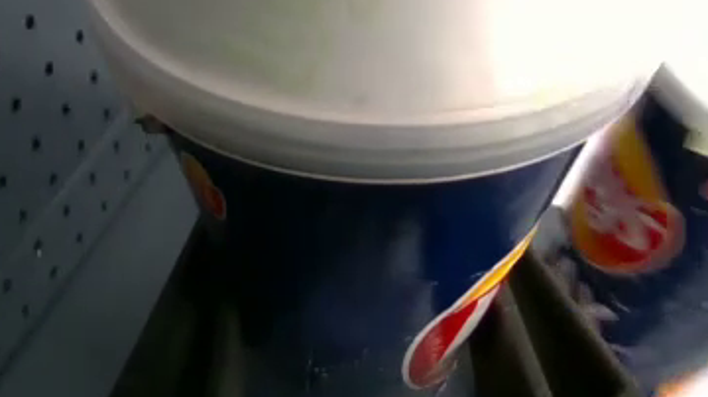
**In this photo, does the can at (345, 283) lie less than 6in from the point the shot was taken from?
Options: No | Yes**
Yes

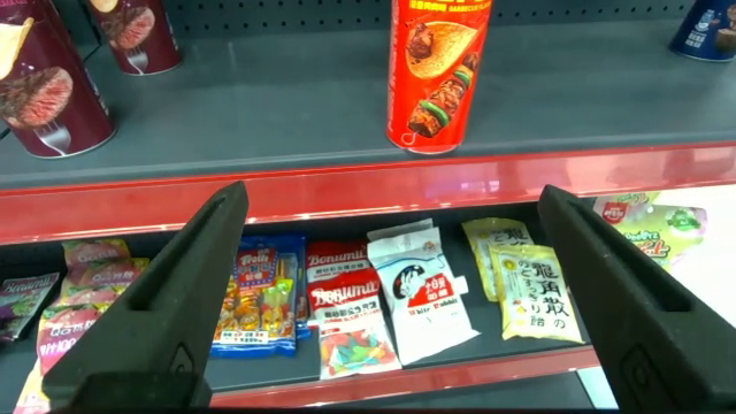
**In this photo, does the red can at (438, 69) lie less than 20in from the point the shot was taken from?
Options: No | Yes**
Yes

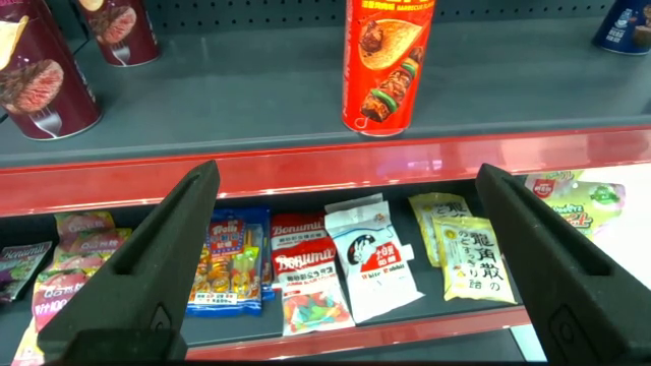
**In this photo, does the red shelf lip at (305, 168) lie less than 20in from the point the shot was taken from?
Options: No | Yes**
Yes

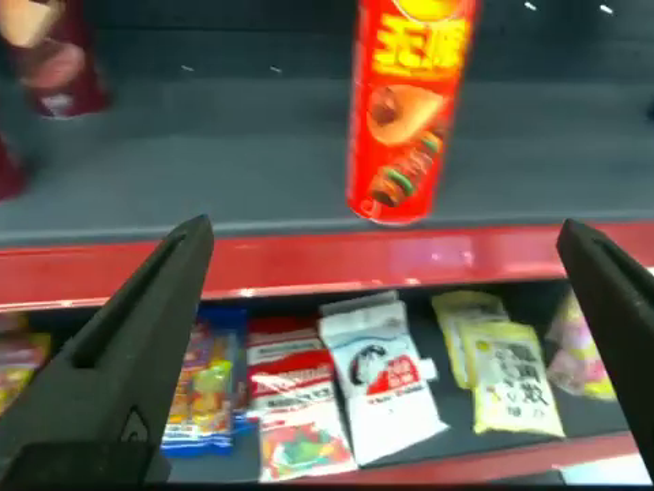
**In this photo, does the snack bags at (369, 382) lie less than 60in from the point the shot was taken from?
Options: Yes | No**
Yes

